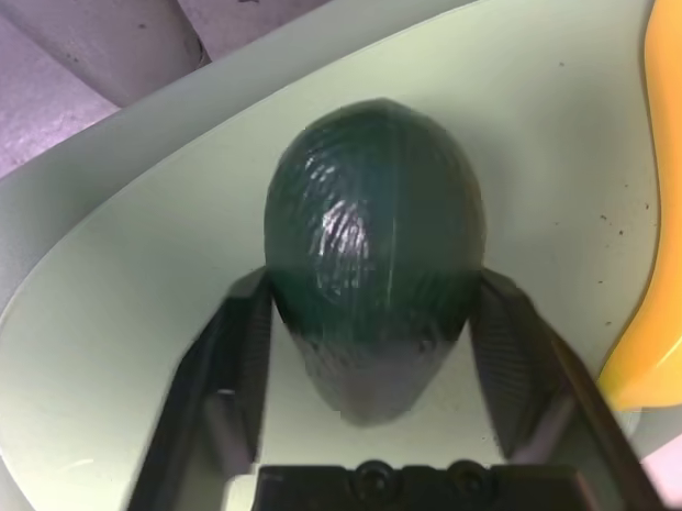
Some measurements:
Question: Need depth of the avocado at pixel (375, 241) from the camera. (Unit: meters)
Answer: Approximately 0.094 m.

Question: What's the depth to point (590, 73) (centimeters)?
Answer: 15.1 cm, roughly.

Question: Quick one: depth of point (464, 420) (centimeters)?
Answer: That's 16.8 cm.

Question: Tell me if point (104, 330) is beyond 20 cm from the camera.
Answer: no

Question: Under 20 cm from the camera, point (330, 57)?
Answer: yes

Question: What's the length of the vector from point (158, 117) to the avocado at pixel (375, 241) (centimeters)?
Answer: The distance is about 9.1 cm.

